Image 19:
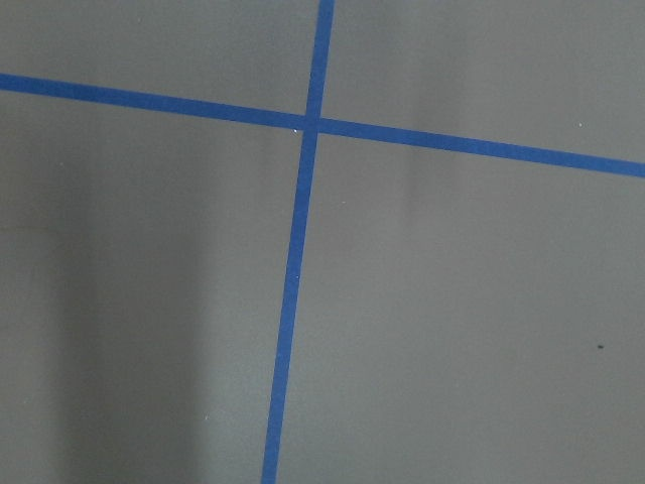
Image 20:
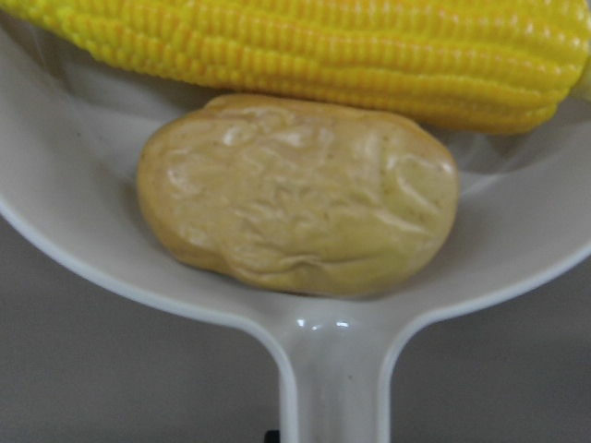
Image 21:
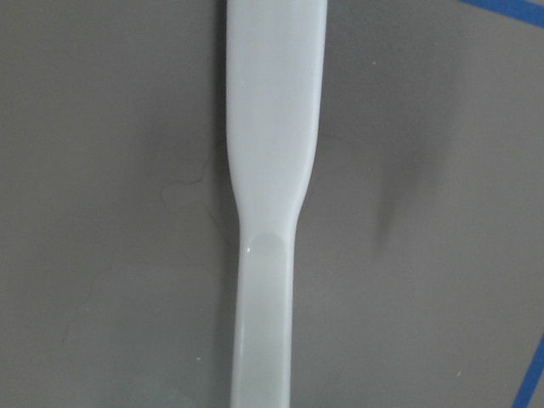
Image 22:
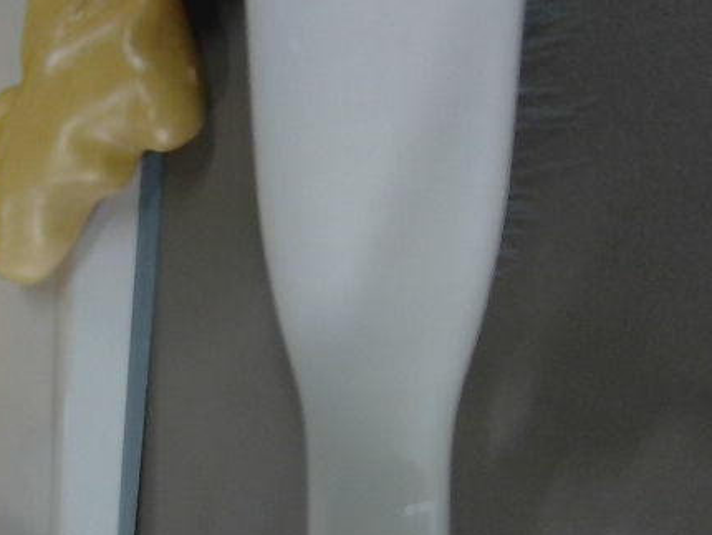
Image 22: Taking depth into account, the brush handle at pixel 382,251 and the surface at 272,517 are 103 millimetres apart.
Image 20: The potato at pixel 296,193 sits 124 millimetres from the camera.
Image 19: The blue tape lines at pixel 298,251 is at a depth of 318 millimetres.
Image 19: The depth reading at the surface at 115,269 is 308 millimetres.
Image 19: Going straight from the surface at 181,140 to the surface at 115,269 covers 96 millimetres.
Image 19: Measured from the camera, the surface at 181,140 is 304 millimetres away.
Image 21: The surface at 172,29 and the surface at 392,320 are 208 millimetres apart.
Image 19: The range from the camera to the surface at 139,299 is 311 millimetres.
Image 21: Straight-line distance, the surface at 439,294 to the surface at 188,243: 153 millimetres.
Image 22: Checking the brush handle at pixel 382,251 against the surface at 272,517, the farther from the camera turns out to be the surface at 272,517.
